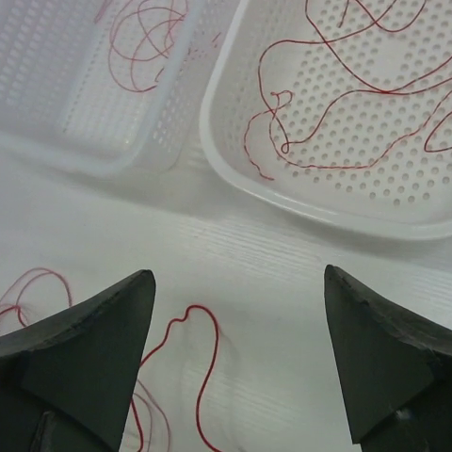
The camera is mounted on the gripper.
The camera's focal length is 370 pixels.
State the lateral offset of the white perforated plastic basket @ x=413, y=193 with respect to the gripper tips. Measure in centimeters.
14.6 centimeters to the right, roughly.
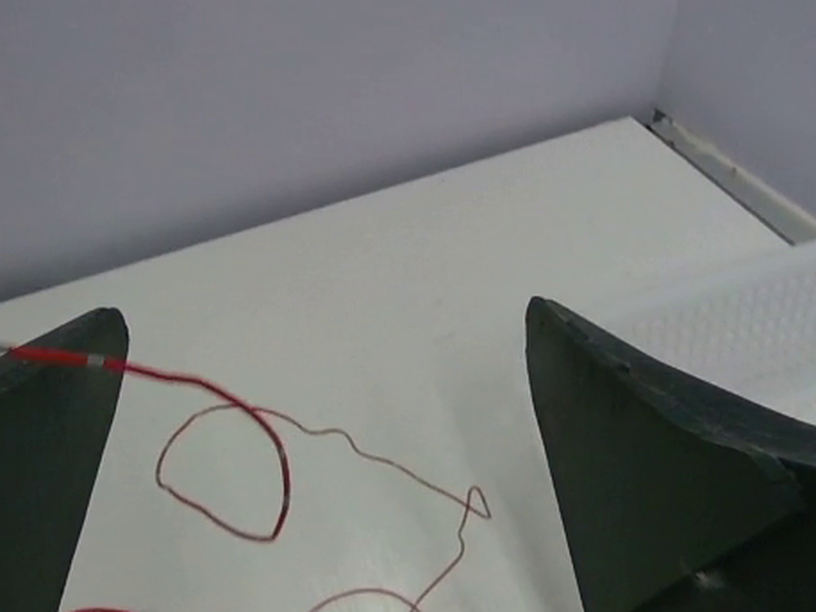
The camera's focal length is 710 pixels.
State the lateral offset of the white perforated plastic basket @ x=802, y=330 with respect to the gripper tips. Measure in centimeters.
30.0 centimeters to the right, roughly.
